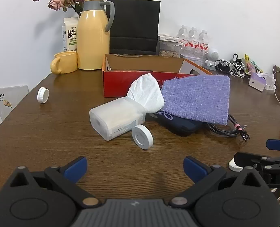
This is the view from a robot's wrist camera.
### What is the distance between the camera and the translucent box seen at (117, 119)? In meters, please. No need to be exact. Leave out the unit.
0.25

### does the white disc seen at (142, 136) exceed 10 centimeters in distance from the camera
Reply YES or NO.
YES

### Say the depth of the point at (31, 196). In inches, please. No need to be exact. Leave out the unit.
2

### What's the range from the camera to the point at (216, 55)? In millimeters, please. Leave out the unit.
771

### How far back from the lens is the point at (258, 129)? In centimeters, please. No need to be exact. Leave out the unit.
32

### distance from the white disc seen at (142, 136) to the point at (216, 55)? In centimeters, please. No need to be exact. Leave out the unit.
80

